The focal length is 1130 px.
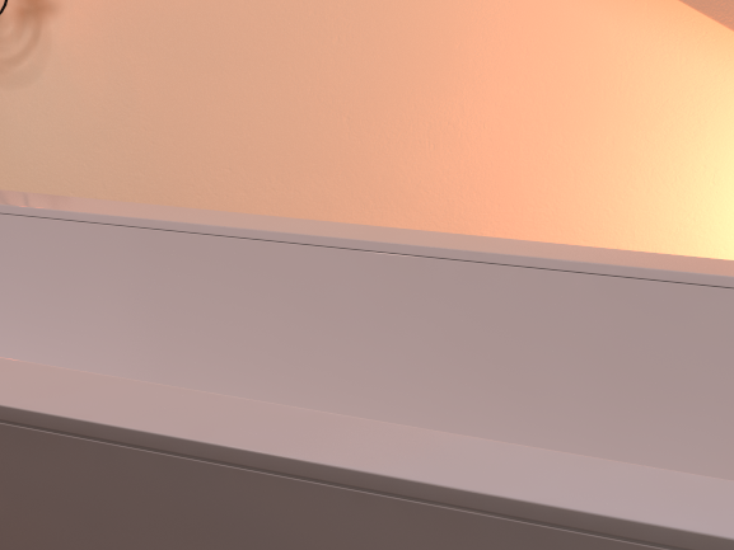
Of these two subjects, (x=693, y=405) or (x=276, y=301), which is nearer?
(x=693, y=405)

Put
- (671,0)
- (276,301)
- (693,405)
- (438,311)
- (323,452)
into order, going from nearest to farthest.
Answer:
(323,452) < (693,405) < (438,311) < (276,301) < (671,0)

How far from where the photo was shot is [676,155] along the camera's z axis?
287 cm

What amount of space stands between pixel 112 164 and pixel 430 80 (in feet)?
3.70

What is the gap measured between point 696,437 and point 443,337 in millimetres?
364

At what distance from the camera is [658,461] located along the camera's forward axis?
57.8 inches

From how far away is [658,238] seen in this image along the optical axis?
294cm

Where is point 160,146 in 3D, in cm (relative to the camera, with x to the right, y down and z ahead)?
(-64, -40, 353)

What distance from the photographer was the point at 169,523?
928 millimetres

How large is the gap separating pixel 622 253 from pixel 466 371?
269mm

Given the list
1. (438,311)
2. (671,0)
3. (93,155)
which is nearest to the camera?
(438,311)

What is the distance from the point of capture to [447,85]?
3.08m

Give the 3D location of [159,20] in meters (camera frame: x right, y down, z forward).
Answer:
(-0.62, -0.76, 3.42)

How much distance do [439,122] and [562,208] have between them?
0.42 m

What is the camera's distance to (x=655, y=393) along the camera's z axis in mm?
1451

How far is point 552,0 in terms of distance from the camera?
291cm

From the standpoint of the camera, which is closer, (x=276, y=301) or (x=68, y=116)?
(x=276, y=301)

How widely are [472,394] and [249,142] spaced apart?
198 centimetres

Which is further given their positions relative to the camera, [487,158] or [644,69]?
[487,158]

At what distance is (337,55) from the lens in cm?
320

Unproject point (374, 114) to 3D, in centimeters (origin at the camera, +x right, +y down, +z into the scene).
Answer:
(2, -45, 320)

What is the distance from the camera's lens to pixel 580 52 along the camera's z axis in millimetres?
2907

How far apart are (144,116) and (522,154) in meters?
1.22
